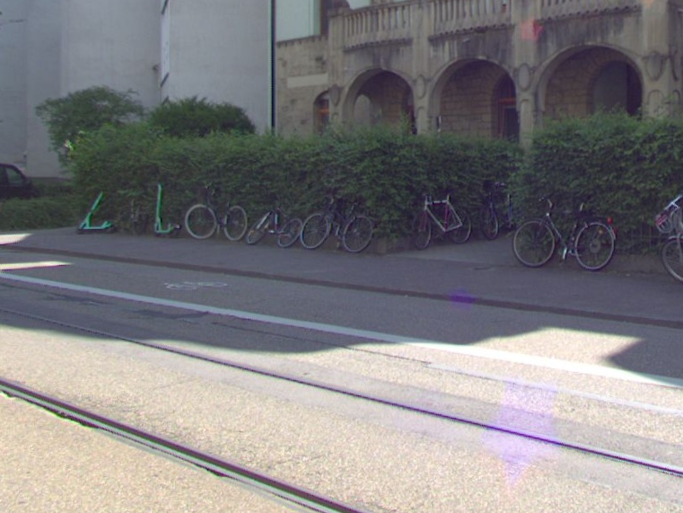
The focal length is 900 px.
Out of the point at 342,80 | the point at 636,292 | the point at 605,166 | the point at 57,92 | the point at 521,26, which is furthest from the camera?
the point at 57,92

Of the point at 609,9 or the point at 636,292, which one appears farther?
the point at 609,9

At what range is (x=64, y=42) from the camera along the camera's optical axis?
38.9 m

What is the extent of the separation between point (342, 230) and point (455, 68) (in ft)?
19.4

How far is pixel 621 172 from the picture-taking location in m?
12.0

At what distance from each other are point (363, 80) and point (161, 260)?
770 cm

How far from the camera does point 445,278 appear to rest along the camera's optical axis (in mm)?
12657

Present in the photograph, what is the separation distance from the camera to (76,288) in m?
13.1

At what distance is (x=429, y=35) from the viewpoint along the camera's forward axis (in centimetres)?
1992

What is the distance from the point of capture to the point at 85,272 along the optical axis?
50.4 ft

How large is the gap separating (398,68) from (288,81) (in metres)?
7.29

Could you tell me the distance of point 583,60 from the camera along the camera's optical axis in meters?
18.4

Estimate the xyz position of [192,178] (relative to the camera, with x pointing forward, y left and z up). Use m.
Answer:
(20.20, 3.16, 1.68)

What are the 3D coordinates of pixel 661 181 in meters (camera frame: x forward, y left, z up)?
(11.34, -4.23, 0.92)

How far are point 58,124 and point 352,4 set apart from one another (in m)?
18.6

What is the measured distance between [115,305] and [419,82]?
10.9 meters

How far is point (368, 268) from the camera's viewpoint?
14297 mm

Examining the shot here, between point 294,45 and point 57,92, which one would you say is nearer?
point 294,45

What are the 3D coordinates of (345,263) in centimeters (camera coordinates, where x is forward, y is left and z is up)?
(1497, -10, -11)

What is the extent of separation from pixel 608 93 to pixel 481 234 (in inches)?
192

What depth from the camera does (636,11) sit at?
1578 cm

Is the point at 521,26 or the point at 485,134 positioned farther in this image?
the point at 485,134

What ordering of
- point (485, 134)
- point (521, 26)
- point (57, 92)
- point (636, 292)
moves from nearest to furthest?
1. point (636, 292)
2. point (521, 26)
3. point (485, 134)
4. point (57, 92)
